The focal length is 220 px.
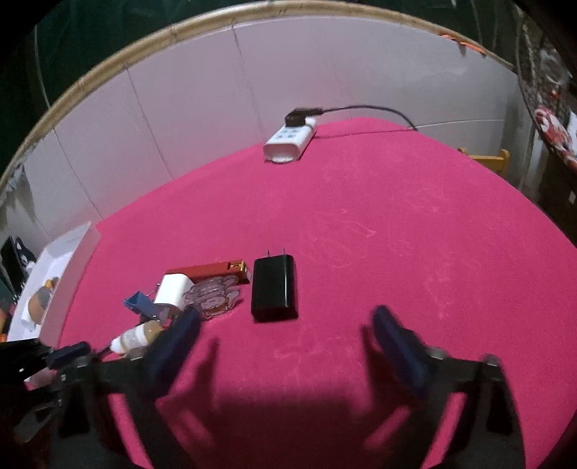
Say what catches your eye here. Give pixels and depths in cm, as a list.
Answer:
- bottle [137,337]: 13.4 cm
- white plug [173,290]: 15.1 cm
- red box [213,271]: 16.8 cm
- black charger [275,287]: 14.2 cm
- white power strip [290,140]: 29.2 cm

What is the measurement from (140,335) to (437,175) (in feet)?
1.12

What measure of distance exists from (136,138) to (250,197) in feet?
0.88

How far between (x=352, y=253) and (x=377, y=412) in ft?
0.39

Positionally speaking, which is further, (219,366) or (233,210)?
(233,210)

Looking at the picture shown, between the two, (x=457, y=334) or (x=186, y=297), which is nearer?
(x=457, y=334)

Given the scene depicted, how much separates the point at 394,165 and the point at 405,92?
350 millimetres

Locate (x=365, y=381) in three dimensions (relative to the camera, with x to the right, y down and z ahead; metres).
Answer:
(0.046, 0.080, 0.105)

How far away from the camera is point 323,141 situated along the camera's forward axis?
33.1 centimetres

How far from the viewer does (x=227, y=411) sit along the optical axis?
0.11 m

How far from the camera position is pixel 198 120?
0.33 m

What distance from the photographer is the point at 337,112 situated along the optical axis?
15.40 inches

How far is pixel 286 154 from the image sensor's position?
301 millimetres

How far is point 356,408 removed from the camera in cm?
9.5

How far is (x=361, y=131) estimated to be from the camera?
0.34 meters

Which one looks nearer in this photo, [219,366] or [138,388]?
[138,388]

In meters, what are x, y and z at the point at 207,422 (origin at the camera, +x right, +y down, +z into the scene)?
(-0.050, 0.115, 0.102)

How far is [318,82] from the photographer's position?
342mm
